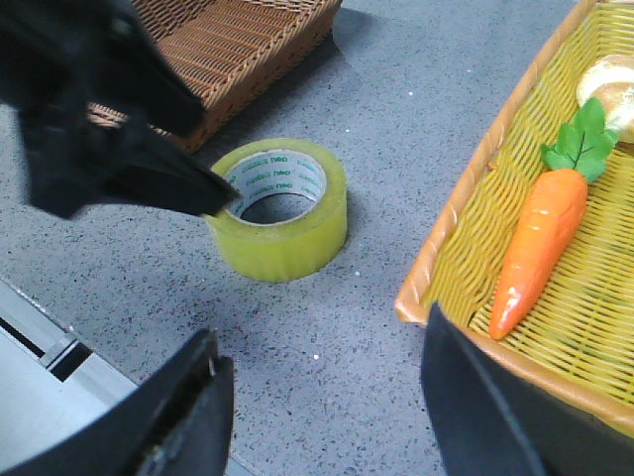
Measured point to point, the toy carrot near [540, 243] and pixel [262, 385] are 8.0 in apart.
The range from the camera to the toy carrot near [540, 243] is 12.7 in.
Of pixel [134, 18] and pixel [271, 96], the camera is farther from pixel [271, 96].
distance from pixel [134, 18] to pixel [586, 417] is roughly 12.3 in
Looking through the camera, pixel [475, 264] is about 12.6 in away.
